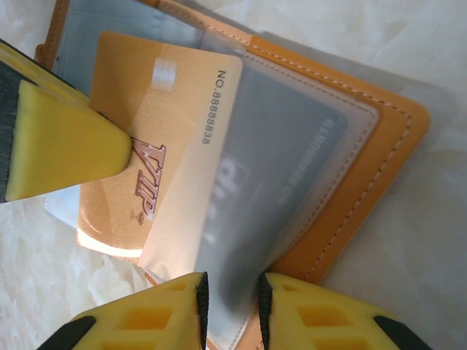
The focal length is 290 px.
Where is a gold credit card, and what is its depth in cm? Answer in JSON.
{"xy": [174, 109], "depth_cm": 10.0}
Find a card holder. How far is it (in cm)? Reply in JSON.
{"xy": [383, 139], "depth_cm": 7.4}
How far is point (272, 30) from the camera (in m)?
0.091
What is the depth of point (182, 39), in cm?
10.0
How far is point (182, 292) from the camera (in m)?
0.075
